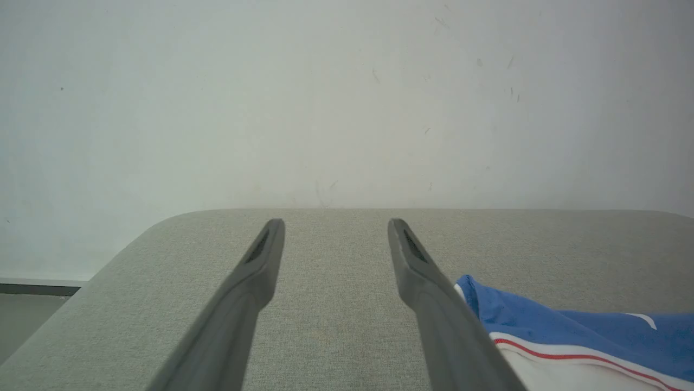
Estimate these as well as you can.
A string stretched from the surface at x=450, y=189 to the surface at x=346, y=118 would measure 30 centimetres.
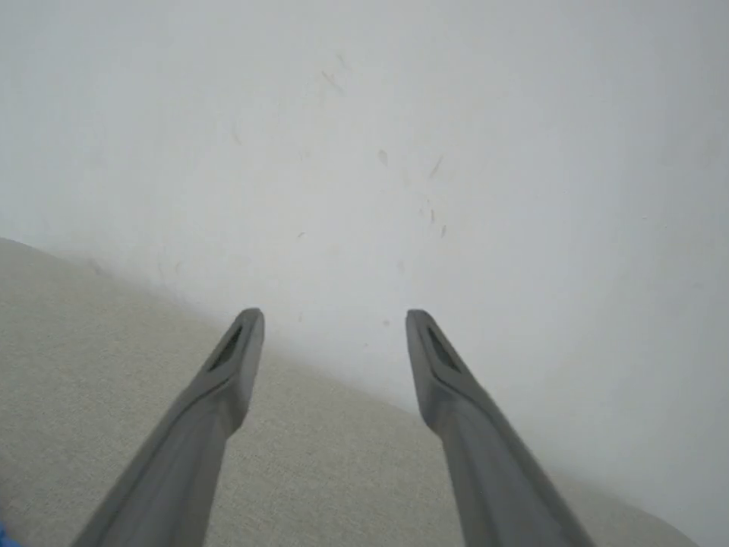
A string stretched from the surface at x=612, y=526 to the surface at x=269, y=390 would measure 34 centimetres.
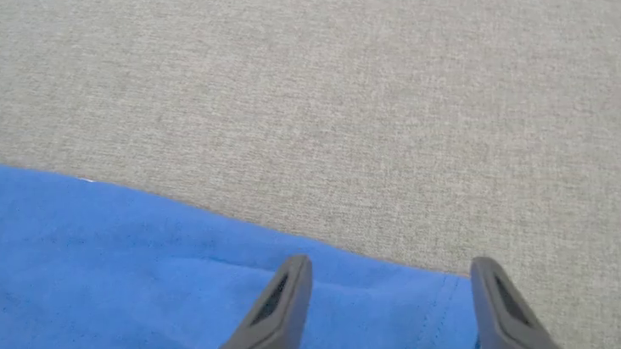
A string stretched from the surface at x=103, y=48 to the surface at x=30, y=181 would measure 12 centimetres.
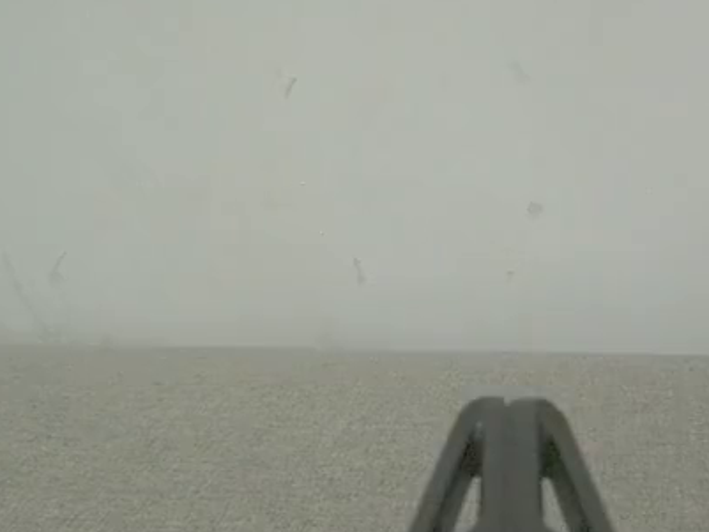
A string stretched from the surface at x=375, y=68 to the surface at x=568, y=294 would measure 19 centimetres.
